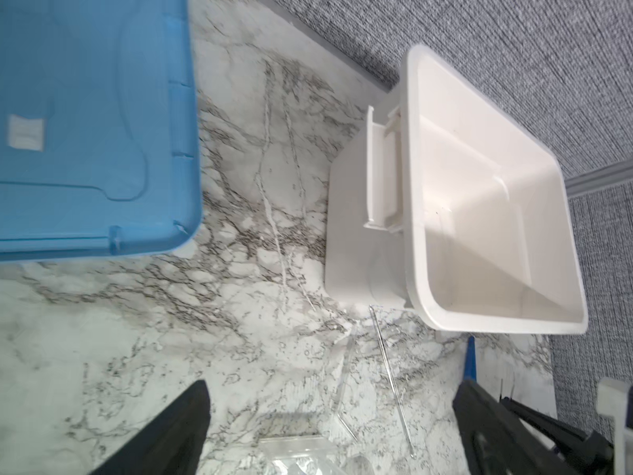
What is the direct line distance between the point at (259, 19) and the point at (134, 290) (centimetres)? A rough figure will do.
It comes to 36 cm.

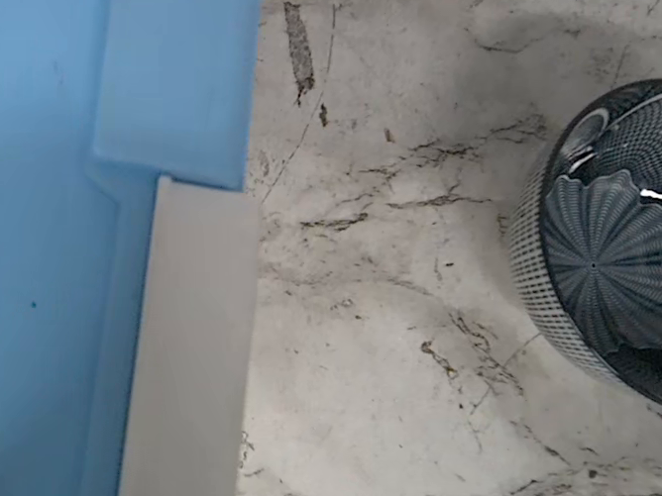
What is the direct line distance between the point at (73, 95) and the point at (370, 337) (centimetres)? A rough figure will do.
It comes to 23 cm.

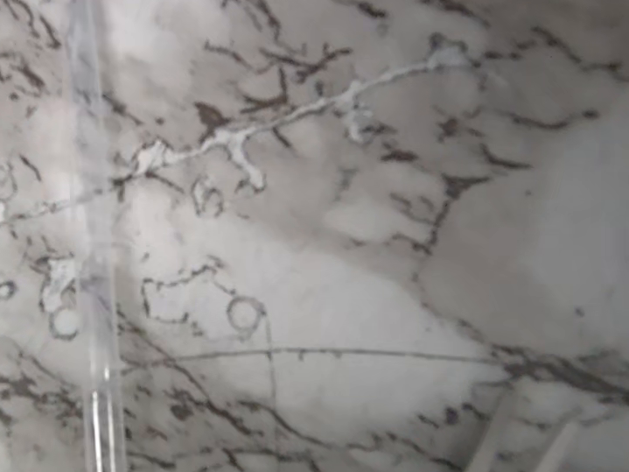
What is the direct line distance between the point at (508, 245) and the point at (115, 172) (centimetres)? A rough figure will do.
It comes to 6 cm.

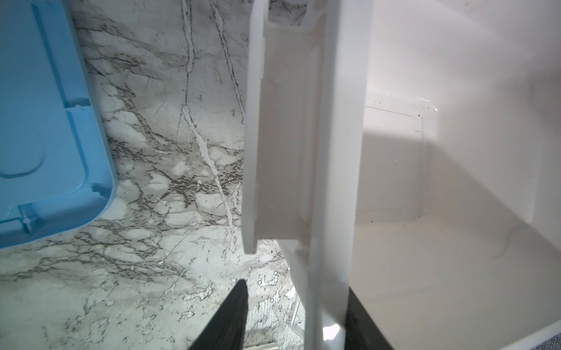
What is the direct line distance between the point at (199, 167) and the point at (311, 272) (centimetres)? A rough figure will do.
It comes to 18 cm.

